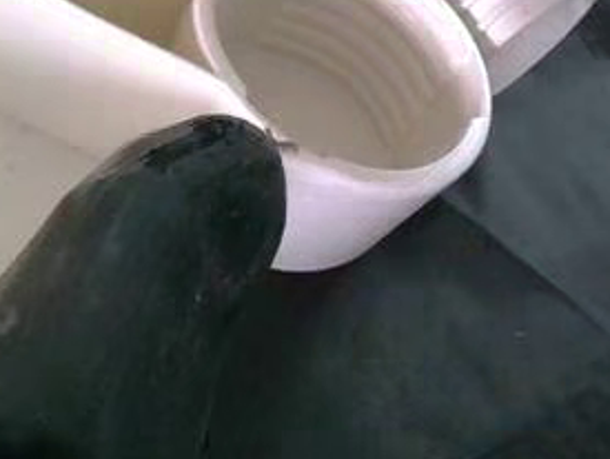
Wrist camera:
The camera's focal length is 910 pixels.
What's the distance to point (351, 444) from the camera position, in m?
Roughly 0.165 m from the viewpoint.

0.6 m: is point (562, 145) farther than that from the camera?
No.

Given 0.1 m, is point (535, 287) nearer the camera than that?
No.

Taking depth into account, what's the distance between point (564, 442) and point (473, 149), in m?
approx 0.065 m

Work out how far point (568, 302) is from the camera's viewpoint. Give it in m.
Maybe 0.204 m.

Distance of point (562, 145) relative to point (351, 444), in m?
About 0.103 m.

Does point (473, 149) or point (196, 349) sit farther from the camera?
Point (473, 149) lies farther out.

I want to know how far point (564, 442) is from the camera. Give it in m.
Point (564, 442) sits about 0.185 m away.

